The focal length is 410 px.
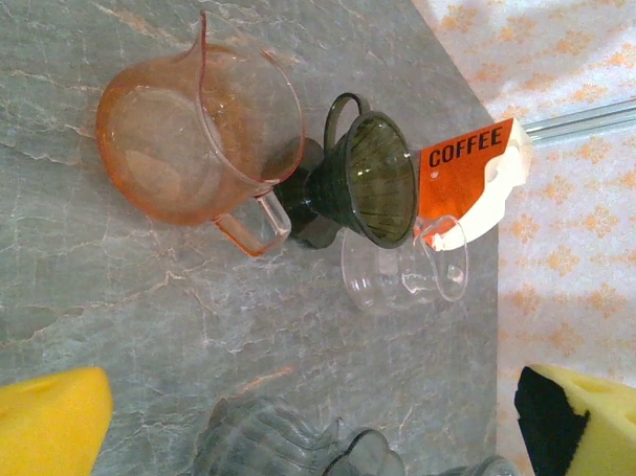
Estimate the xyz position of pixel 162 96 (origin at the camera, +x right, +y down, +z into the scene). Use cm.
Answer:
(-8.6, -7.8, 22.4)

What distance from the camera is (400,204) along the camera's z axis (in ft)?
1.161

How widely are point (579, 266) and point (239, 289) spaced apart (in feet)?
2.267

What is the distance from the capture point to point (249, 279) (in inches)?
12.32

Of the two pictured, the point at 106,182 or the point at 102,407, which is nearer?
the point at 102,407

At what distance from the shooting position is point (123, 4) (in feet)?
0.822

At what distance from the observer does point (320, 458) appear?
0.225 meters

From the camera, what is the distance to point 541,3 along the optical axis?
578mm

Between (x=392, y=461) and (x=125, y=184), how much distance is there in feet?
0.753

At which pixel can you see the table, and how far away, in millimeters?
(133, 295), 242 millimeters

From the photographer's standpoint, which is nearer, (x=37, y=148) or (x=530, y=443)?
(x=530, y=443)

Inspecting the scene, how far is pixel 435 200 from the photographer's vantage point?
52.0cm

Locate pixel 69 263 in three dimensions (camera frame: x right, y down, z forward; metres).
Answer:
(-0.134, 0.014, 0.216)

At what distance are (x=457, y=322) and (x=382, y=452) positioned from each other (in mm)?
398

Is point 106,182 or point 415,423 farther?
point 415,423

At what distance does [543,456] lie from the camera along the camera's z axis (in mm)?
86

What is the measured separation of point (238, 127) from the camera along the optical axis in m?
0.289

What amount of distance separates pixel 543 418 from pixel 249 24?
0.342 meters
